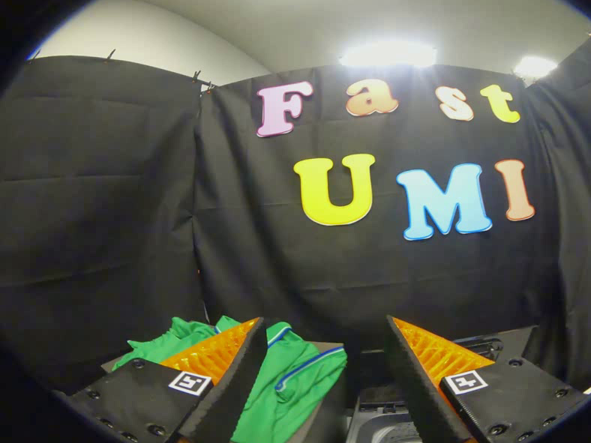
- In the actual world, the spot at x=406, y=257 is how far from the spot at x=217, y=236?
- 0.766 metres
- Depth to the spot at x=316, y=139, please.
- 0.989 metres
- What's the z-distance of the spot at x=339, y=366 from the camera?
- 0.299 metres
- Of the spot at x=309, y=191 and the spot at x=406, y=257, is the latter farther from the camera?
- no
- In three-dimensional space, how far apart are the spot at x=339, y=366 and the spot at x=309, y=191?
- 0.779 metres
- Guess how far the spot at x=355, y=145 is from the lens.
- 0.940 metres
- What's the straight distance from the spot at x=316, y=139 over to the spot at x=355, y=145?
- 0.171 metres
